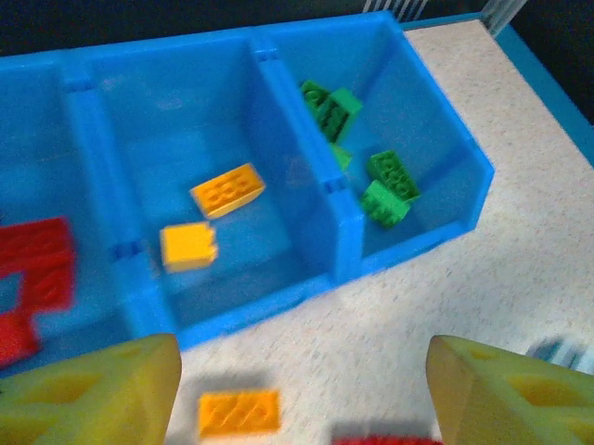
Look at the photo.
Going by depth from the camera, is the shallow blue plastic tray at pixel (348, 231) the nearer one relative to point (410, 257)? yep
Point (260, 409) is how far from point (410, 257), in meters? 0.197
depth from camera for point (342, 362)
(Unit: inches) 13.2
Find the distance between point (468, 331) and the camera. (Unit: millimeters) 375
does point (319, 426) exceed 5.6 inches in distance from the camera yep
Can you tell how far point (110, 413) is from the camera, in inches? 2.5
